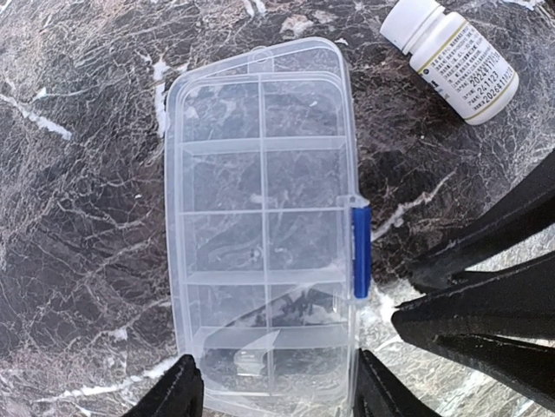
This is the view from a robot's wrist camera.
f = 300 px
**Question:** Of the white pill bottle at <453, 56> and the blue latch at <361, 213>, which would the gripper's fingertips have to travel farther to reach?
**Answer:** white pill bottle

**Question:** which way sideways does the white cap at <409, 15> need to go in the picture to line up with the gripper?
**Answer:** left

**Question:** Which way does the white cap at <409, 15> have to go in the picture to reach the blue latch at <361, 213>? Up or down?
**Answer:** down

**Question:** i'm wondering: would 0.021 m forward leave the fingertips short of the white cap at <409, 15>? Reply YES or NO.
**Answer:** YES.

